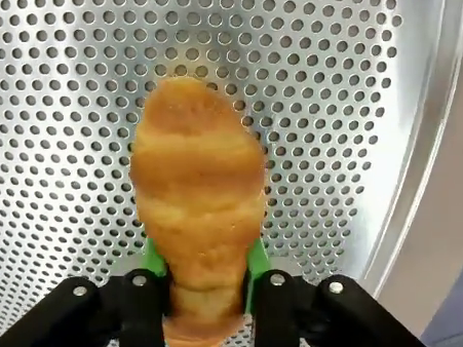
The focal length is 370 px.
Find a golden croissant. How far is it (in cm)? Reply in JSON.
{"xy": [196, 174], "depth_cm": 10.5}
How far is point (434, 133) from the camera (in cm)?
15.3
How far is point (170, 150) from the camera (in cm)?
10.5
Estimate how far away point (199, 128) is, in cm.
10.7
